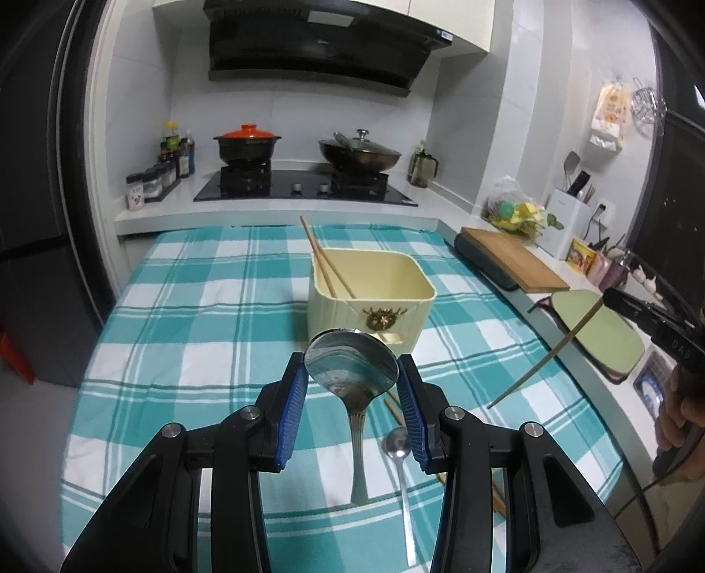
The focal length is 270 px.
depth at point (312, 198) (m): 0.799
depth to point (536, 120) (m): 0.736
less depth (point (350, 510) vs point (254, 152)): point (350, 510)
proximity winner point (240, 299) vs point (520, 236): point (240, 299)
lens-to-point (401, 294) distance (m): 0.448
